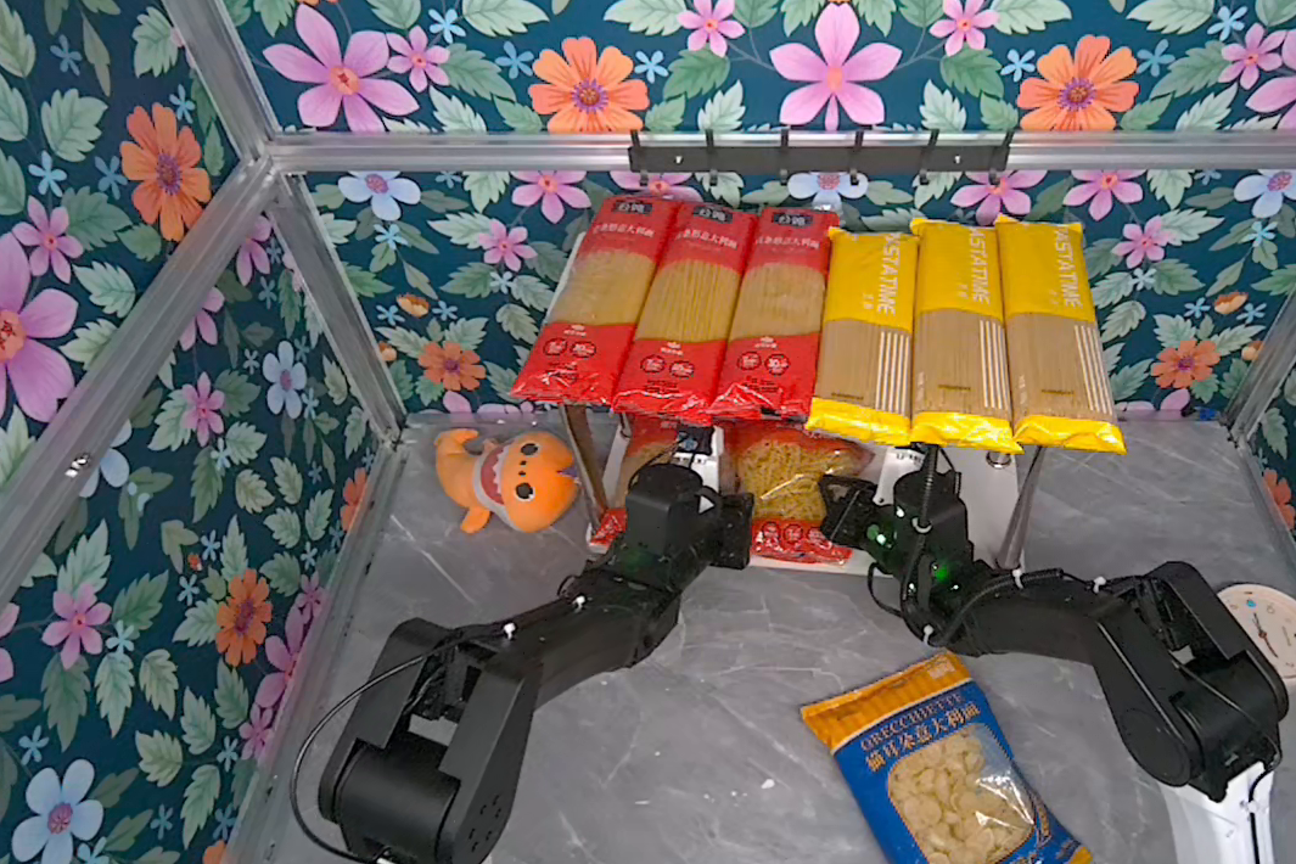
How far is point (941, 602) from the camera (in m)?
0.798
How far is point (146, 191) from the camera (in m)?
0.808
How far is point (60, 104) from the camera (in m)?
0.708
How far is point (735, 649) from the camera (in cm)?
100.7
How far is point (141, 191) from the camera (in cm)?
79.9
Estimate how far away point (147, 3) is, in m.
0.806
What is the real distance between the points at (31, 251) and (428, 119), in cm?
38.7
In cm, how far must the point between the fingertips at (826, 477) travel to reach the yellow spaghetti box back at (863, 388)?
27.3
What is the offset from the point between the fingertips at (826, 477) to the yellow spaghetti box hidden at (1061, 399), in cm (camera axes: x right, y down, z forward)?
17.4, -5.6, -28.2
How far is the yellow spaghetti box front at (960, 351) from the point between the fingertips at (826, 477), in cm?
27.9
